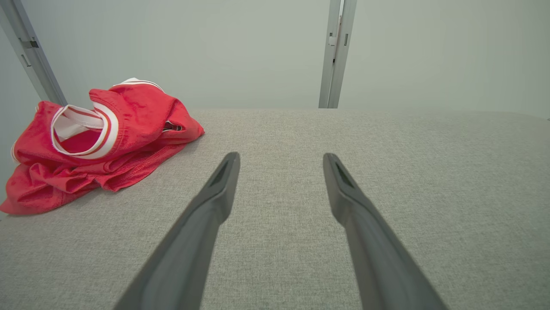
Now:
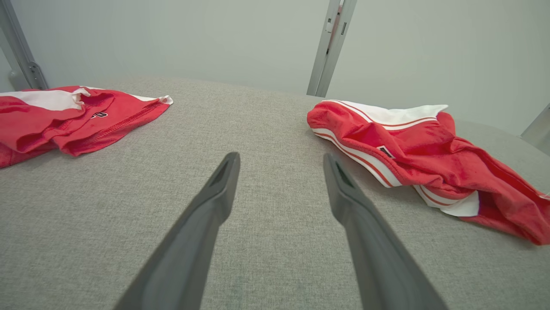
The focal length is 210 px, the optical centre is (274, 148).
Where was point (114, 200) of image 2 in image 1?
[152, 227]
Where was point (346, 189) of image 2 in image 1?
on the gripper
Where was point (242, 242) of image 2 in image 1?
[269, 256]
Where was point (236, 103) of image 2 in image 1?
[251, 126]
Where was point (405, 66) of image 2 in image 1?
[415, 65]
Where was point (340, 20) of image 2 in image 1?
[341, 30]
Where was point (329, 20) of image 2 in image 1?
[330, 34]
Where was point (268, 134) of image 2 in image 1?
[284, 151]
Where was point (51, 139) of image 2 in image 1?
[94, 180]
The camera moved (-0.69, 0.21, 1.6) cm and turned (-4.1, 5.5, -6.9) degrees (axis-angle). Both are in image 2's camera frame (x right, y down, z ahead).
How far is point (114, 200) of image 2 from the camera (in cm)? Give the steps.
Same point in image 1: (152, 227)
Lens distortion: small
Corrected for the turn = (152, 227) rotated by (4.1, -5.5, 6.9) degrees = (118, 198)
Parallax in x = 118 − 114 = 4 px, too small to triangulate
Depth ≈ 19.0 cm
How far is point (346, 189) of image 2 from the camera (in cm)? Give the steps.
Same point in image 1: it moves with the camera, so can't triangulate
Depth ≈ 8.2 cm
